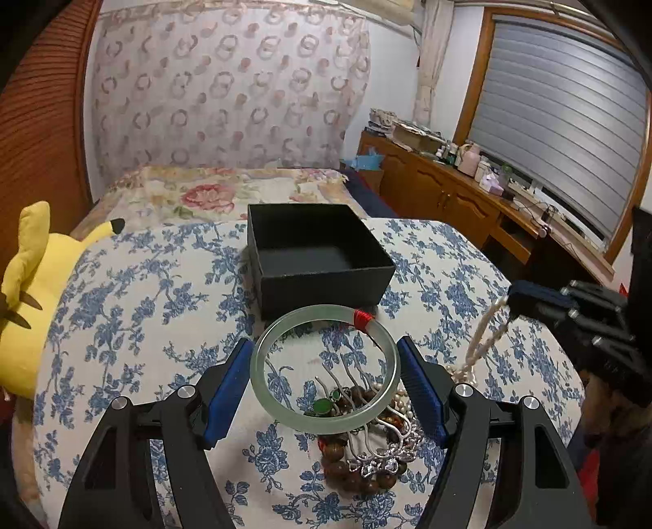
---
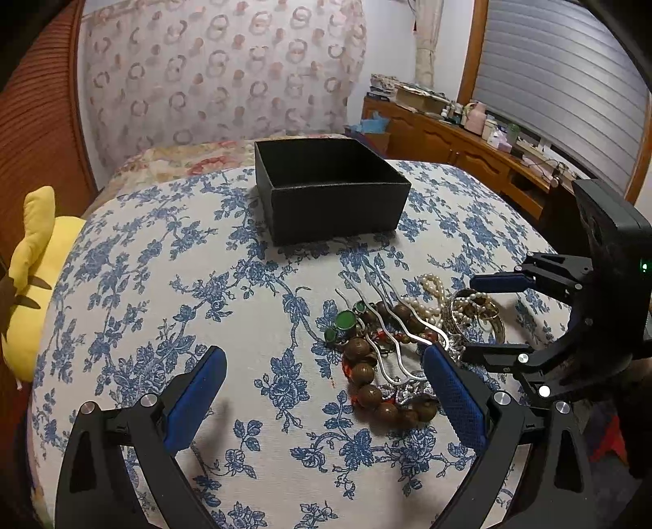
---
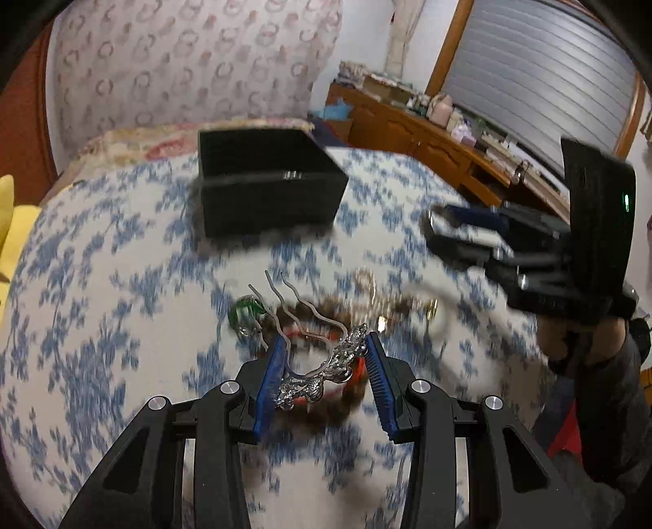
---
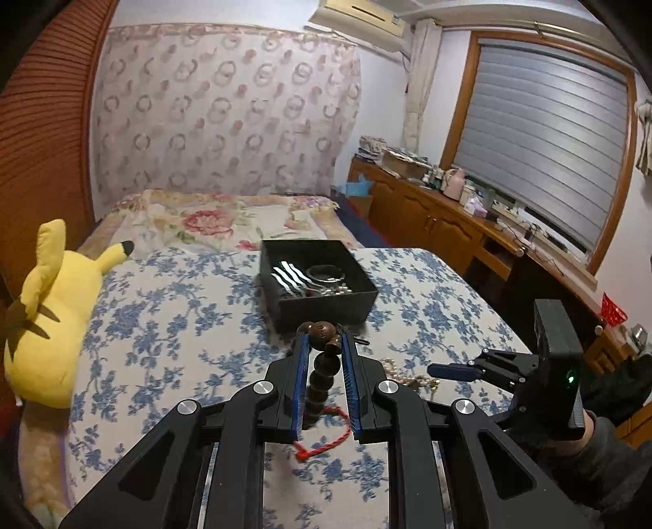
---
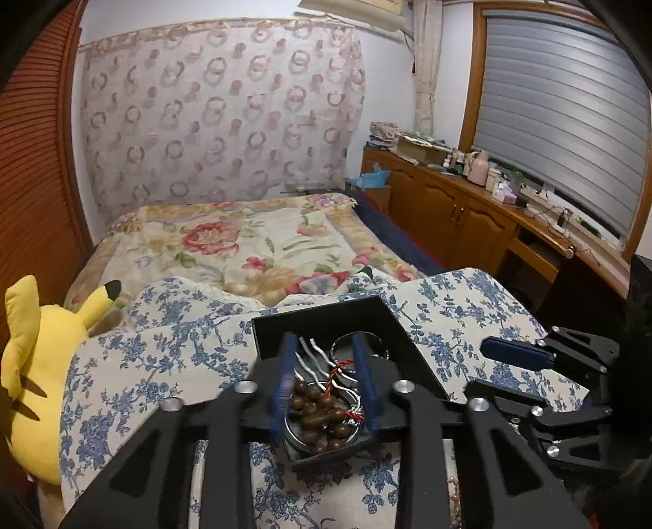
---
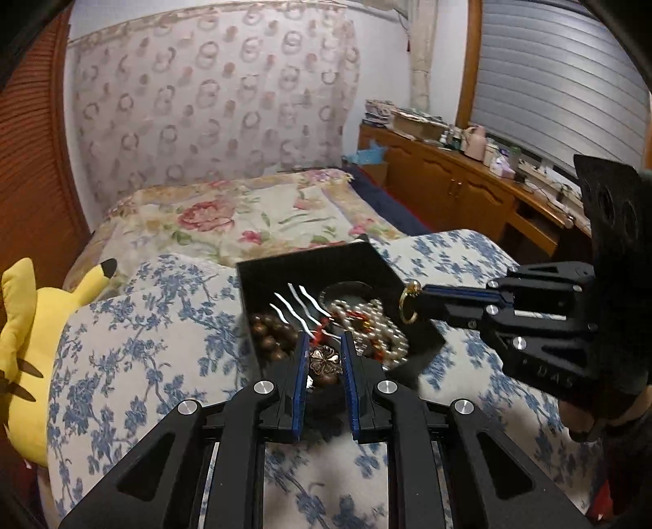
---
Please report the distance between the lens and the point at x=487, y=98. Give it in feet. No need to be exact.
4

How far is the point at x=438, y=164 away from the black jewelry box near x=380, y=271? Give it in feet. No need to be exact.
5

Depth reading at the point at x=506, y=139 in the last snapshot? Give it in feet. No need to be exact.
4

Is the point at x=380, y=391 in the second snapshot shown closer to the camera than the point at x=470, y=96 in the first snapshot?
Yes.

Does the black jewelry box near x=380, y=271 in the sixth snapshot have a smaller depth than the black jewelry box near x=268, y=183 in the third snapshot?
No.

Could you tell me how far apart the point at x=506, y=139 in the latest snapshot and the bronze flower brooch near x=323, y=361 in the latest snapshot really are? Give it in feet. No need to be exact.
6

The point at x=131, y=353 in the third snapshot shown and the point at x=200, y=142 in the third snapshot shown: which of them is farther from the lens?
point at x=200, y=142 in the third snapshot shown

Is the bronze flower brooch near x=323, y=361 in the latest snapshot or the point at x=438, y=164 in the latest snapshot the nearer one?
bronze flower brooch near x=323, y=361 in the latest snapshot

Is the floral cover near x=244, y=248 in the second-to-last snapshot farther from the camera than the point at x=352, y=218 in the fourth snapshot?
No.

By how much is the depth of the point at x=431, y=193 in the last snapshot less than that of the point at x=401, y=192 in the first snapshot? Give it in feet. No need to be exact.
1

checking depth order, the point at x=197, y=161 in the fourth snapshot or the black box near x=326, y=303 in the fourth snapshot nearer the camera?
black box near x=326, y=303 in the fourth snapshot

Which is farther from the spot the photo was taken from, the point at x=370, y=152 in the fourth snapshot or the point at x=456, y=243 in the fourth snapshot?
point at x=370, y=152 in the fourth snapshot

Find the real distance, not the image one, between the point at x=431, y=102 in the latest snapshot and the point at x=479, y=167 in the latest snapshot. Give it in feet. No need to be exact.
3

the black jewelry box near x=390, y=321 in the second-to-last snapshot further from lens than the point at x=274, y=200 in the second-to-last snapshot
No.

